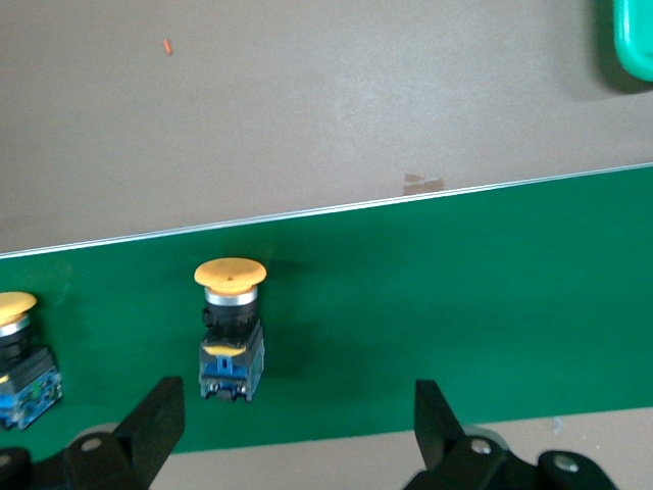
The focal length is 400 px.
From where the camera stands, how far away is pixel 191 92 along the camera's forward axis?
0.290 m

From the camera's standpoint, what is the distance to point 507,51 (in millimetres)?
273

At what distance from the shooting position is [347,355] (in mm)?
245

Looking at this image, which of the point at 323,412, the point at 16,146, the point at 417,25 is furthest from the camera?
the point at 16,146

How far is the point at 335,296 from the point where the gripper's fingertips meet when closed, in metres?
0.081

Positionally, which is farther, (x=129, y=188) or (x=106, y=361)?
(x=129, y=188)

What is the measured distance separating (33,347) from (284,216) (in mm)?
181

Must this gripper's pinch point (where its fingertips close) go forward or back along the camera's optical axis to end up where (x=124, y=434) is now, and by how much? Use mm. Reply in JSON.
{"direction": "back", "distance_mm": 51}

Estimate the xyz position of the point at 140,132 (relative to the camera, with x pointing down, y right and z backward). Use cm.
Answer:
(-8.7, -14.3, -29.7)

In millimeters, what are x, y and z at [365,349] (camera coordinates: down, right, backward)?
(63, 23, -243)

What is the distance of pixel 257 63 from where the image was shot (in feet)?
0.930

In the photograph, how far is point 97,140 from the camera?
0.300 metres

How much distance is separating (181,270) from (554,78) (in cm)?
28.3

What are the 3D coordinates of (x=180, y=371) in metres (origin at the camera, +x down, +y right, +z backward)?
(0.080, -0.096, -0.252)

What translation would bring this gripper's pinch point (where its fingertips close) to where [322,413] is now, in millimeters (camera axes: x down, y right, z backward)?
(48, 7, -89)

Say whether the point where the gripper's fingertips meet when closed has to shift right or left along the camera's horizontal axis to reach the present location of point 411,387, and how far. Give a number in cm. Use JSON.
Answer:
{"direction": "right", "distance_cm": 6.2}

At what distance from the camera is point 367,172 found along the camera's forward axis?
294 millimetres

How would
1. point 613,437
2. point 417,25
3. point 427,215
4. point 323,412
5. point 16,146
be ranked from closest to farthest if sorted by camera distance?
point 427,215 → point 323,412 → point 417,25 → point 16,146 → point 613,437

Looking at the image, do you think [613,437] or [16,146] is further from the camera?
[613,437]

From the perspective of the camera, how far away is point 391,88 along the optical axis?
11.11 inches

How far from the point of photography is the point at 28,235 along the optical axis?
31.8cm

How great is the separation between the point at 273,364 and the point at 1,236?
25.6cm

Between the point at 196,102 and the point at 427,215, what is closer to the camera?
the point at 427,215

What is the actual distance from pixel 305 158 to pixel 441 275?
133mm

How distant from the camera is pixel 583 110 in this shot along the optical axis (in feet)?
0.911

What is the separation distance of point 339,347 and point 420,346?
0.164 ft

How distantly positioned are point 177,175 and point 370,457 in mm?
286
